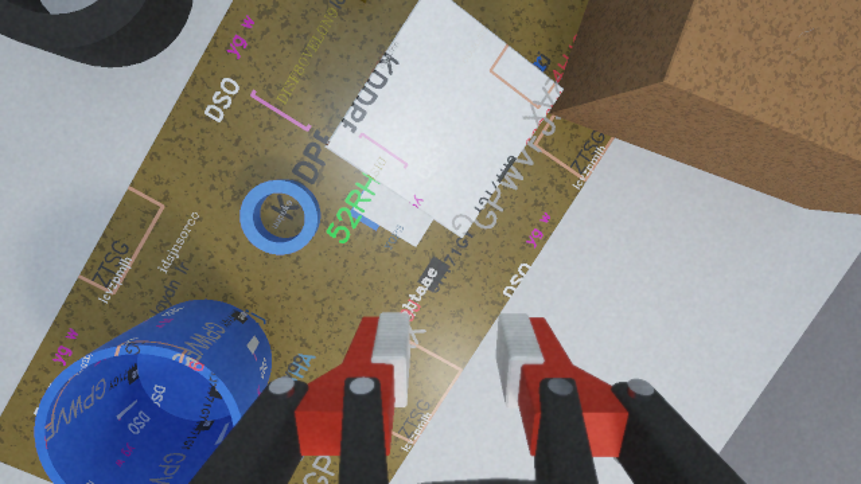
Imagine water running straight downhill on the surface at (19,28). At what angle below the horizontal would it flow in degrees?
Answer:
0°
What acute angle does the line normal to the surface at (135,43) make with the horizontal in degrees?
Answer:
0°
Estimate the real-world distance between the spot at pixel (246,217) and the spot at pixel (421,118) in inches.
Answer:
5.3in
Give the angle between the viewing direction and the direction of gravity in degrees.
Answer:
12°
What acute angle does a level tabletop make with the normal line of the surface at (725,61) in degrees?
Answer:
90°
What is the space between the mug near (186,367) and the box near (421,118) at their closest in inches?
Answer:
4.9in
